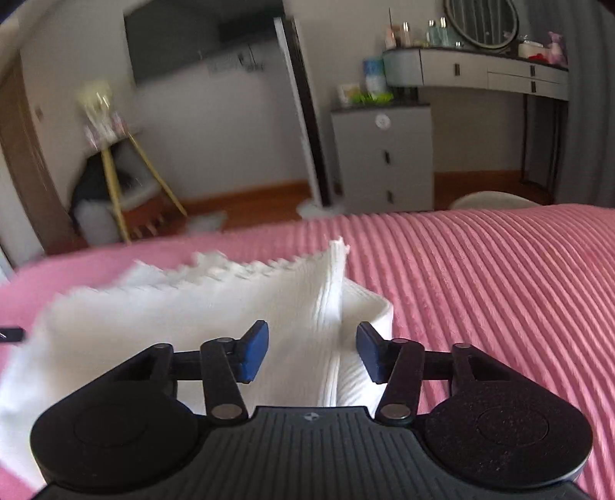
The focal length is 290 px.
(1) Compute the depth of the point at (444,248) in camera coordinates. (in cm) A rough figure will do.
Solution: The estimated depth of the point at (444,248) from the camera is 24 centimeters.
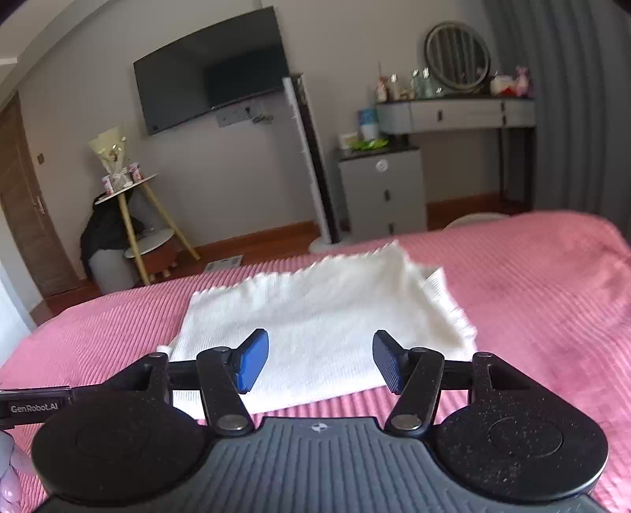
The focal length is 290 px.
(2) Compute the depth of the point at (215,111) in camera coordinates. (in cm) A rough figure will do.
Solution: The estimated depth of the point at (215,111) from the camera is 157 centimeters.
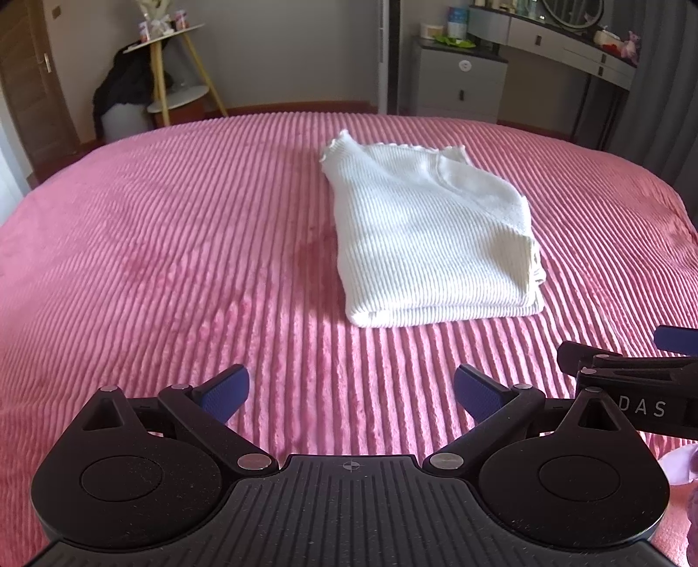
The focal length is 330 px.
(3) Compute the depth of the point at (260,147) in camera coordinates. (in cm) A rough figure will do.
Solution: The estimated depth of the point at (260,147) from the camera is 49 centimeters.
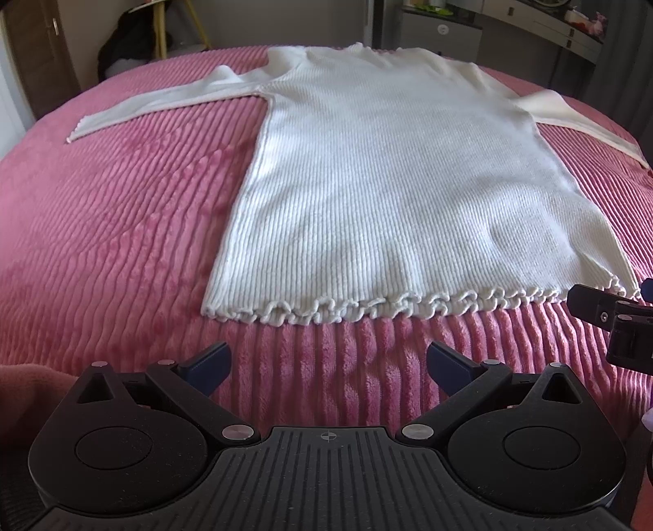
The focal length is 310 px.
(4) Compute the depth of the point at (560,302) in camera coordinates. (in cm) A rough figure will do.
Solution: The estimated depth of the point at (560,302) from the camera is 22 centimeters.
